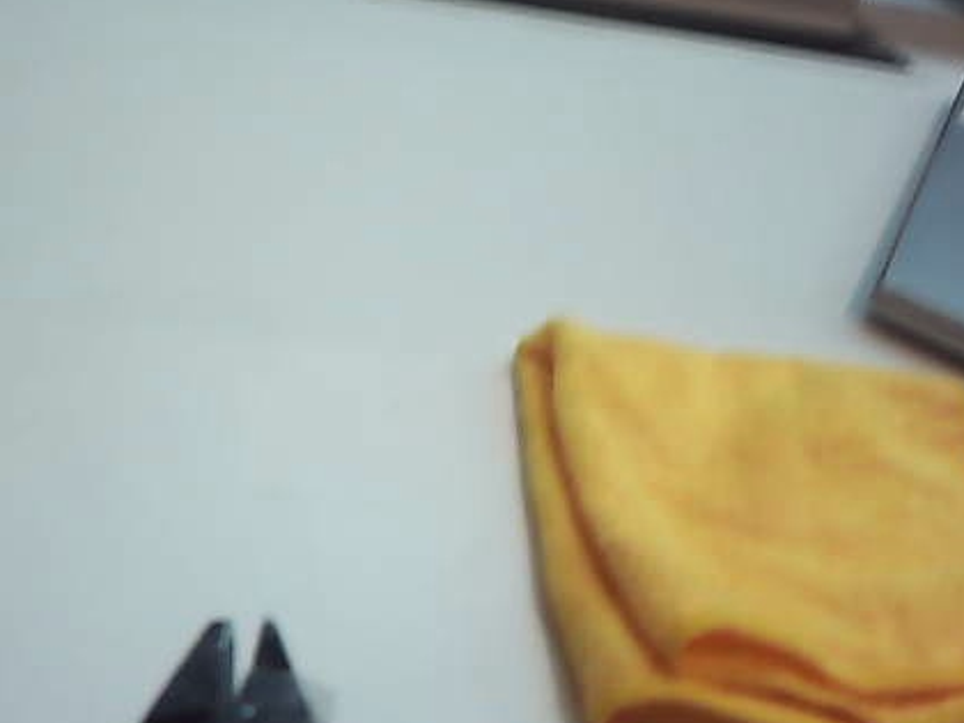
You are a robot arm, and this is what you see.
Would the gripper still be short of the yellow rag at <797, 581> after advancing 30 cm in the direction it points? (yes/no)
no

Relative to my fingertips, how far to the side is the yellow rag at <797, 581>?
Looks like 13.4 cm right.

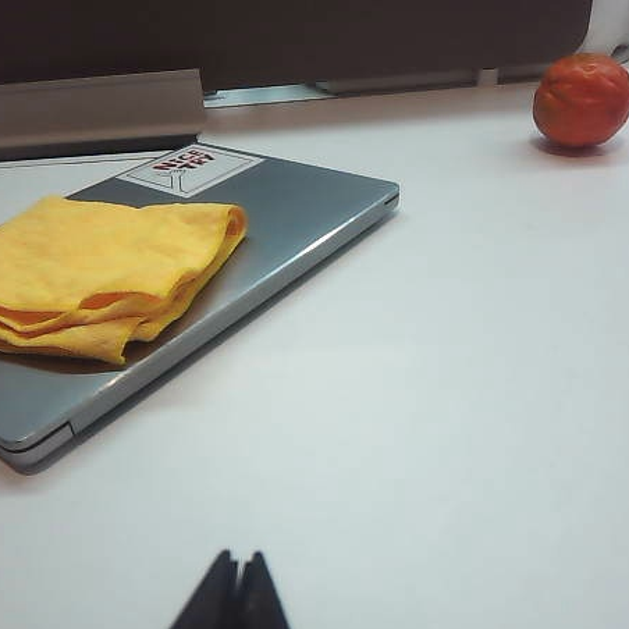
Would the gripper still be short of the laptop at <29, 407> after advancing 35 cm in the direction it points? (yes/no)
no

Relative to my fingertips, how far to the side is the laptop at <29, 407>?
Looks like 12.1 cm left.

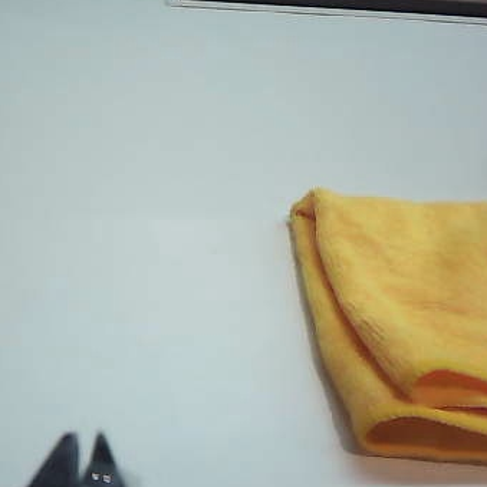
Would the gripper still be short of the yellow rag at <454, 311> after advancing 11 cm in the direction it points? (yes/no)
yes

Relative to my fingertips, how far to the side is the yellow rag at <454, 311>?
Looks like 14.4 cm right.

